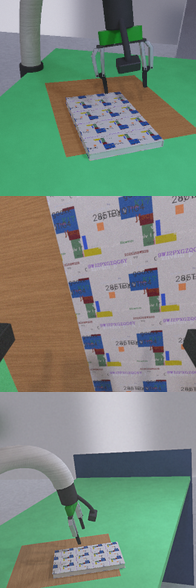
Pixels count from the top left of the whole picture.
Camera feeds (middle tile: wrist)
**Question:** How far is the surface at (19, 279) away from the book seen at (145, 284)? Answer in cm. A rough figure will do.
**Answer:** Roughly 13 cm in a straight line.

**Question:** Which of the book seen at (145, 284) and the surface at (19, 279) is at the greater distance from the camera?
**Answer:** The surface at (19, 279), it's more distant.

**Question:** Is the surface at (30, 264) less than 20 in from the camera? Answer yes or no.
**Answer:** yes

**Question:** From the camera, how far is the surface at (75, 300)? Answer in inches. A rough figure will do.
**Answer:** It's 6 in away.

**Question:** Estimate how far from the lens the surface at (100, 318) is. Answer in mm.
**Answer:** The depth is 152 mm.

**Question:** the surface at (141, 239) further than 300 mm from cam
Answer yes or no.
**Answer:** no

